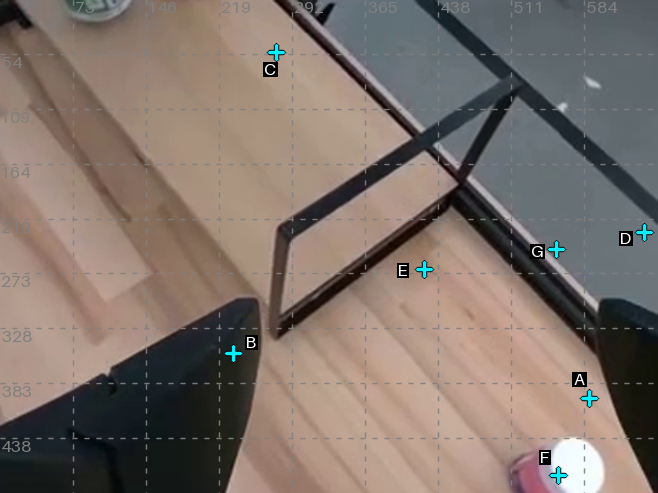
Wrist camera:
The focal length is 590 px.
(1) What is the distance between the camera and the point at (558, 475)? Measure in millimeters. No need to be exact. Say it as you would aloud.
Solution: Three hundred eighty-one millimetres.
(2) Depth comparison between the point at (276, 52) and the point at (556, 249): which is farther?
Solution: The point at (556, 249).
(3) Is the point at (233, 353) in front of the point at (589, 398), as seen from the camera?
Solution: Yes.
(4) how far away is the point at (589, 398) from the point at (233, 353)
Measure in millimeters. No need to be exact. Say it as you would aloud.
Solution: Four hundred seventy-one millimetres.
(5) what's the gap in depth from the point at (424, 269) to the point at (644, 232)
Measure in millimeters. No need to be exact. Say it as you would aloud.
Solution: One thousand ninety-one millimetres.
